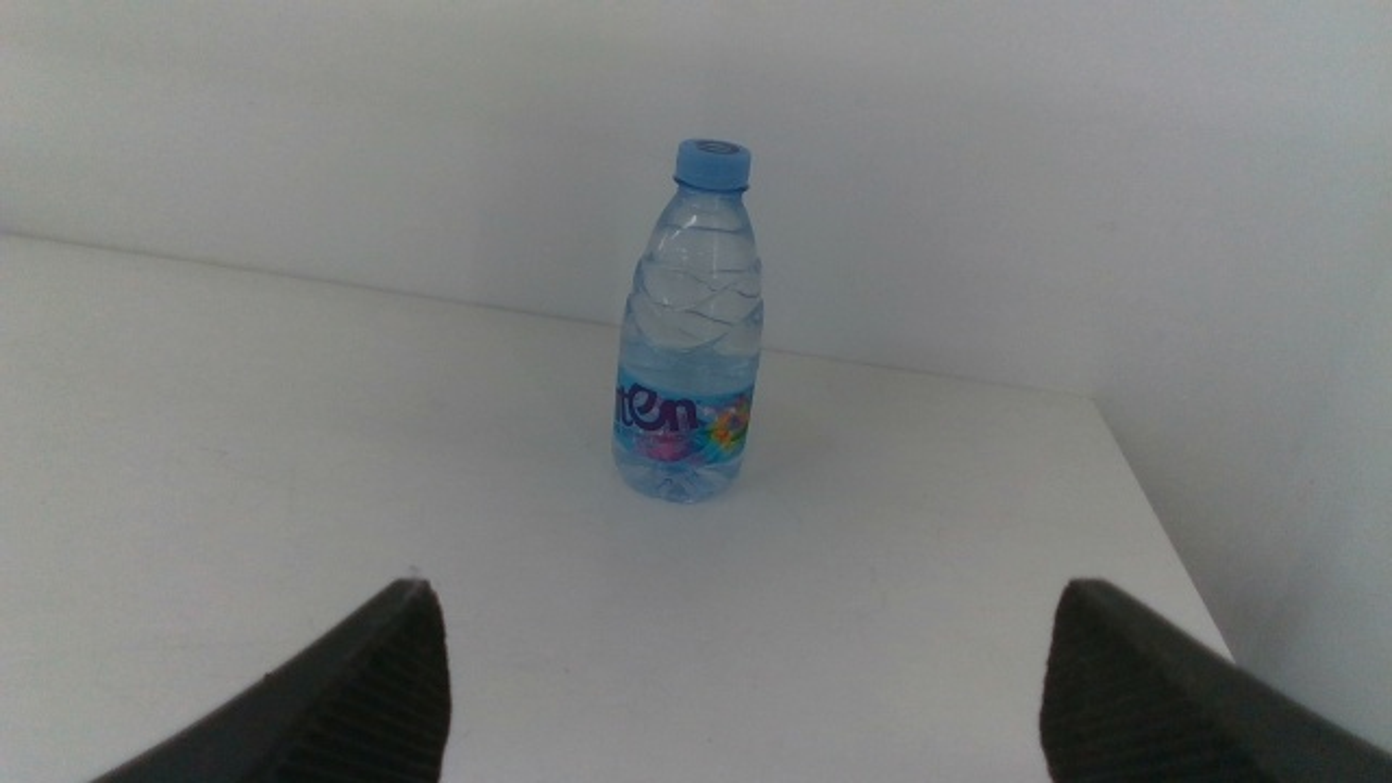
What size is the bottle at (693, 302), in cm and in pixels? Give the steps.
Real span: about 16.8 cm
Edges: (677, 501), (707, 139)
Span in pixels = sqrt((707 - 677)^2 + (501 - 139)^2) = 363 px
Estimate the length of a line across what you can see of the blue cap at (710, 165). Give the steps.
Real span: about 2.9 cm
Edges: (677, 165), (749, 165)
Span in pixels = 749 - 677 = 72 px
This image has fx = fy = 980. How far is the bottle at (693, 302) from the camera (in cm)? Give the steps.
Distance = focal length * real span / span in pixels = 980 * 16.8 / 363 = 45.4 cm
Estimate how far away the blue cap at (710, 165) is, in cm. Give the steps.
Distance = focal length * real span / span in pixels = 980 * 2.9 / 72 = 39.5 cm
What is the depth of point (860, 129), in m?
0.586
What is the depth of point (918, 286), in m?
0.625
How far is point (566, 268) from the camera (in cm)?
64.7
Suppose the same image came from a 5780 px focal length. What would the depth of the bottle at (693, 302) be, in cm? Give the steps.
Distance = focal length * real span / span in pixels = 5780 * 16.8 / 363 = 267.5 cm
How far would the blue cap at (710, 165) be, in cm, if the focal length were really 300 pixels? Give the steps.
Distance = focal length * real span / span in pixels = 300 * 2.9 / 72 = 12.1 cm
